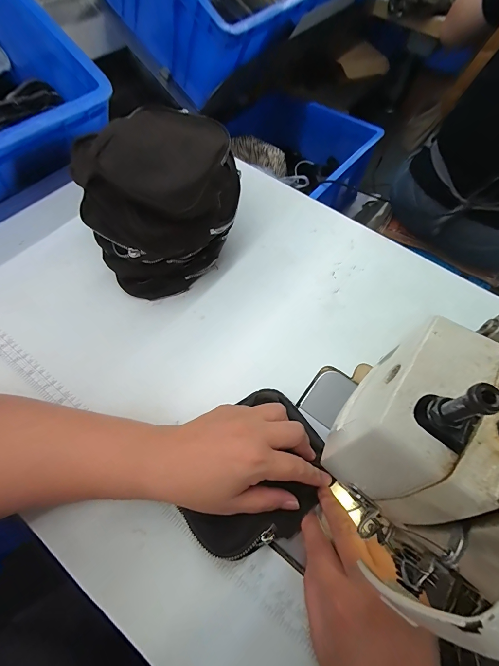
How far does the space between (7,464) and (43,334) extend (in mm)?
165

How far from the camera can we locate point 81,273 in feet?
1.295

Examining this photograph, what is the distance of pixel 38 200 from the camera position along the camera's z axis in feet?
1.532

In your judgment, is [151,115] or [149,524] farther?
[151,115]

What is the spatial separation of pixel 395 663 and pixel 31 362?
407 millimetres

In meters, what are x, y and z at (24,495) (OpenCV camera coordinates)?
(-0.177, 0.127, 0.244)

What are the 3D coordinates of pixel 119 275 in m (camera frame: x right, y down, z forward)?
(-0.158, -0.070, 0.379)

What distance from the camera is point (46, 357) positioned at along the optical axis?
1.141 ft

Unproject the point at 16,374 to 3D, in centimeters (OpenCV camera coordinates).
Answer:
(-25.6, 4.6, 34.0)

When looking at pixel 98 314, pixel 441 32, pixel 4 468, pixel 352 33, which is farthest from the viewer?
pixel 352 33

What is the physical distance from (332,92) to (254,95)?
734mm

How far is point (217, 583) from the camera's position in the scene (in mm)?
263

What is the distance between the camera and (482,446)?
110mm

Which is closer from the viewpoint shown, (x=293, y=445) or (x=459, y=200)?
(x=293, y=445)

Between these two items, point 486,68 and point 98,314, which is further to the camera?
point 486,68

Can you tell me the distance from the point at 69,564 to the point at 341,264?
0.438 metres

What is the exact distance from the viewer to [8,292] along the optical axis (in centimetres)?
38.5

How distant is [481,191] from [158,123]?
27.39 inches

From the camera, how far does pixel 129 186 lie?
0.308 metres

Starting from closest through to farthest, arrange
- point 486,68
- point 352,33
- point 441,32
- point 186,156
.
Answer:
point 186,156 < point 486,68 < point 441,32 < point 352,33

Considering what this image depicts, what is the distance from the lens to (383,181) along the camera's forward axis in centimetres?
135.9

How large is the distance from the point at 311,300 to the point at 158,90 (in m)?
0.663

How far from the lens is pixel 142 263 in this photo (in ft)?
1.210
